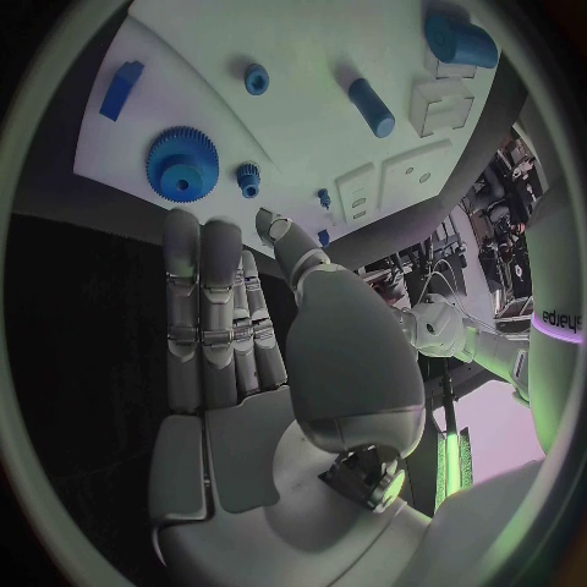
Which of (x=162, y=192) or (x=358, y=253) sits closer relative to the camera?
(x=162, y=192)

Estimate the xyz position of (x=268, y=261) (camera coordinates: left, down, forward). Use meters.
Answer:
(0.048, -0.058, 0.375)

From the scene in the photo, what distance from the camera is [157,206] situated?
13.4 centimetres

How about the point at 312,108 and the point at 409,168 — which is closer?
the point at 312,108

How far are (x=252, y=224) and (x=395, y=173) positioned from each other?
0.21 metres

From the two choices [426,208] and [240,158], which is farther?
[426,208]

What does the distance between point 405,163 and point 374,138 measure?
0.215 feet

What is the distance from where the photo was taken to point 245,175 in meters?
0.13

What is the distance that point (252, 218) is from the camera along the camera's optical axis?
210mm

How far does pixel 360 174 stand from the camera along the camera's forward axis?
17.2 centimetres

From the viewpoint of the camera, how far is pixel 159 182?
0.324 feet

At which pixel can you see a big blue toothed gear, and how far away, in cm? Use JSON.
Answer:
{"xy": [182, 163], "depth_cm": 9.0}

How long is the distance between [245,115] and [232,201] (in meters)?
0.10

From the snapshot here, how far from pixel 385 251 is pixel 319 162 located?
0.51 meters

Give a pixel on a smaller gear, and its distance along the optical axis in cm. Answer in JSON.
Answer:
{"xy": [248, 177], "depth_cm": 13.3}

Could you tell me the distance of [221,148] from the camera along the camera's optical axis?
0.11 meters

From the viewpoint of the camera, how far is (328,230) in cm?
30.0

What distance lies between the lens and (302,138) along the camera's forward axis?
118 mm

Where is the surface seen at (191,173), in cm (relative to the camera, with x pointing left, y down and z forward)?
(7.3, -7.2, 9.9)
